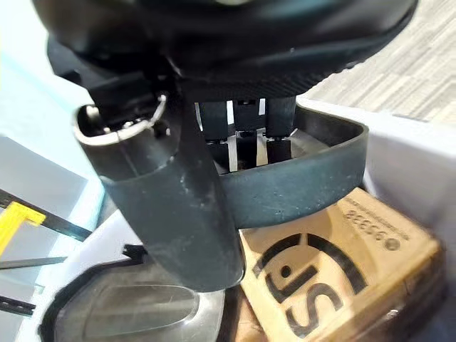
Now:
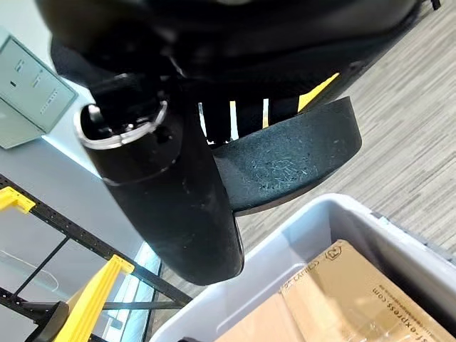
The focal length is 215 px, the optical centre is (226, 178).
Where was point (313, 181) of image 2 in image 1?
moved
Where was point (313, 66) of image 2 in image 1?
on the gripper
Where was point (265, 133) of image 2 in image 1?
moved
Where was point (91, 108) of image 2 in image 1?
on the gripper
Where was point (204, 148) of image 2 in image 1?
on the gripper
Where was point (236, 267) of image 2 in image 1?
on the gripper
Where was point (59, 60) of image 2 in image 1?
on the gripper
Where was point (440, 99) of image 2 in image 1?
hidden
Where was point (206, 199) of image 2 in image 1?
on the gripper
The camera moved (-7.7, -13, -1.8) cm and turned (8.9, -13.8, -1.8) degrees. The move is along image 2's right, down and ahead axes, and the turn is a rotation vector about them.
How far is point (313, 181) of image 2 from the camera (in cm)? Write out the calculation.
In image 1: it moved, so can't triangulate
Depth ~ 7.5 cm
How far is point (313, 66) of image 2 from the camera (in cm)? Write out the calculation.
In image 1: it moves with the camera, so can't triangulate
Depth ~ 5.4 cm
